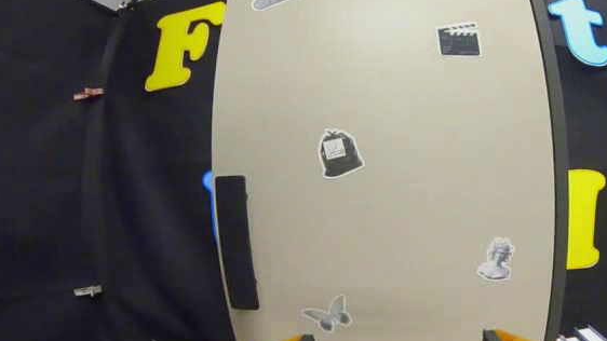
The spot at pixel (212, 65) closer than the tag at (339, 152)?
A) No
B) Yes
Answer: A) No
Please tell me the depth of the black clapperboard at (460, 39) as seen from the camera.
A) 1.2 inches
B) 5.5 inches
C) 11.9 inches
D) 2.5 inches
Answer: C) 11.9 inches
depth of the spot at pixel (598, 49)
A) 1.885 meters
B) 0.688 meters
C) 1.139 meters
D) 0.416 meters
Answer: B) 0.688 meters
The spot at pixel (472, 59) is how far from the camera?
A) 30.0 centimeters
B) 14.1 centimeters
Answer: A) 30.0 centimeters
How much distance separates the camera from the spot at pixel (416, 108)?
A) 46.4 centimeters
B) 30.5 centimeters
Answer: B) 30.5 centimeters
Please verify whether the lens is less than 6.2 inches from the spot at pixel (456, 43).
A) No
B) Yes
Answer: A) No
